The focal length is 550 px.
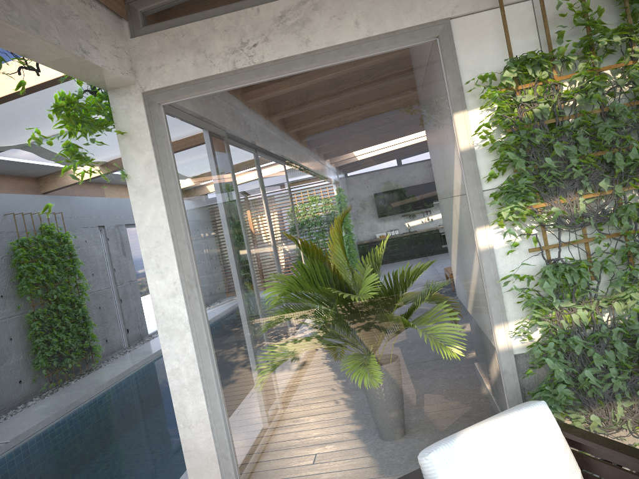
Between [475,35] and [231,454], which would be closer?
[475,35]

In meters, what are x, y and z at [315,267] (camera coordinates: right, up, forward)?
(-0.02, -0.17, 3.26)

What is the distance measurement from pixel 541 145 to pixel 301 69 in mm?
1385

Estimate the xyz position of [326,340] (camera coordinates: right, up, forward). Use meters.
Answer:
(0.04, -0.60, 3.27)

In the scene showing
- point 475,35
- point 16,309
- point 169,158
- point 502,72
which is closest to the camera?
point 502,72

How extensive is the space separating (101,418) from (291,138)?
16.3ft

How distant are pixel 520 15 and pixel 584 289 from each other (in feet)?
4.97

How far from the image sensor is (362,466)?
10.8 ft

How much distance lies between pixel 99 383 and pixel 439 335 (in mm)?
6567

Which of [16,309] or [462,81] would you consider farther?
[16,309]

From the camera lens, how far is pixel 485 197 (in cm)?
309

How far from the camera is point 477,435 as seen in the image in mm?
2166

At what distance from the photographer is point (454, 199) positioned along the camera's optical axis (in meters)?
3.13

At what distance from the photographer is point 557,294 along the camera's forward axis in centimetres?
295

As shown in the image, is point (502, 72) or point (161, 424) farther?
point (161, 424)

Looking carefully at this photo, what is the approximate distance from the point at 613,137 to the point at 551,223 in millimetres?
559

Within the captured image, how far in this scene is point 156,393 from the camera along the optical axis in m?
7.27

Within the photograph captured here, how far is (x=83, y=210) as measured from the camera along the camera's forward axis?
33.8 feet

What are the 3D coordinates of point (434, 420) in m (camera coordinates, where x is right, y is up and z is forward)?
(0.67, -1.05, 3.22)

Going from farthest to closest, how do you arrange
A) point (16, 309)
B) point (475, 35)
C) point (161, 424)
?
point (16, 309) > point (161, 424) > point (475, 35)

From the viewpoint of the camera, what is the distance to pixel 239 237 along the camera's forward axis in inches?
130

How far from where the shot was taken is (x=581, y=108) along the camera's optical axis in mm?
2999

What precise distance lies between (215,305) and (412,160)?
1.45m
